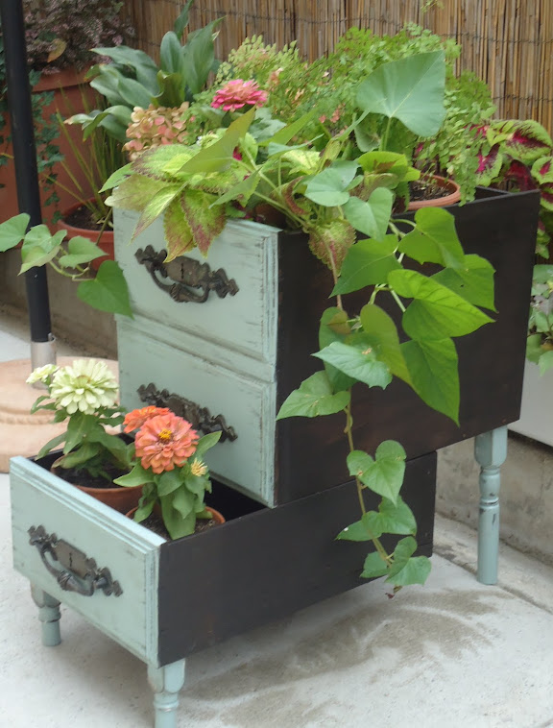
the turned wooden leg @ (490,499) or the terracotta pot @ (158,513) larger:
turned wooden leg
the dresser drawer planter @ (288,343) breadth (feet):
1.1
